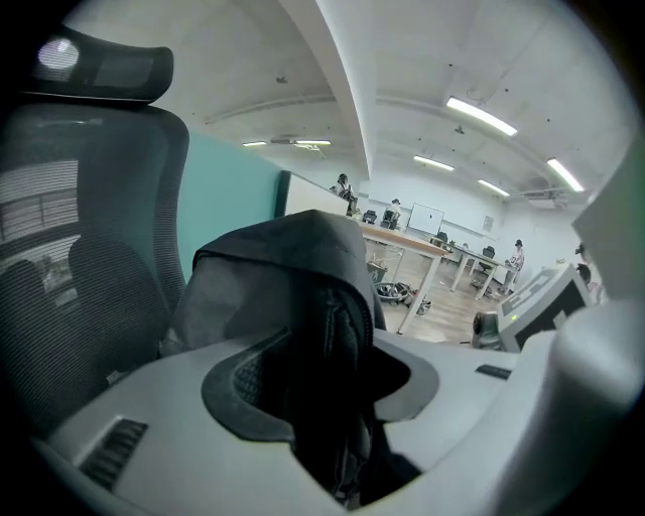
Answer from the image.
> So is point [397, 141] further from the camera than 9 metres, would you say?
No.
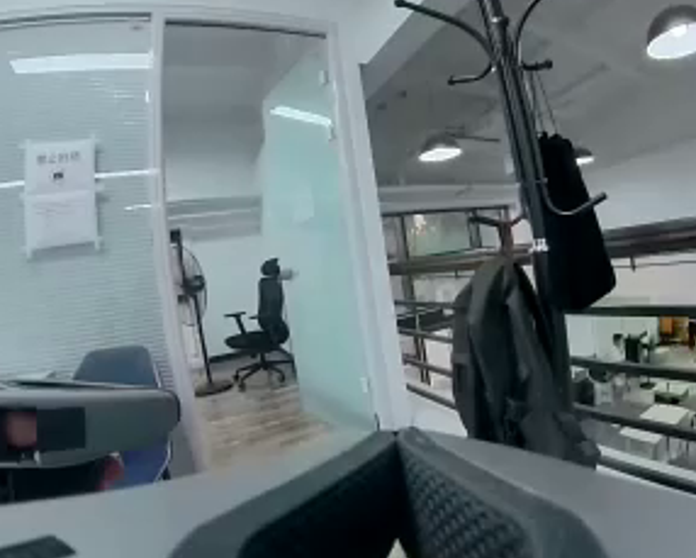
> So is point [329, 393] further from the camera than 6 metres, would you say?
No.
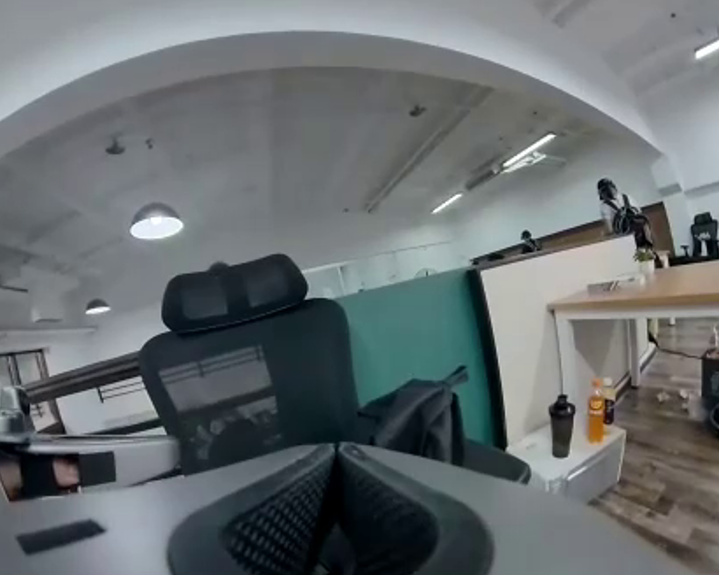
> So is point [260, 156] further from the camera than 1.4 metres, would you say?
Yes.
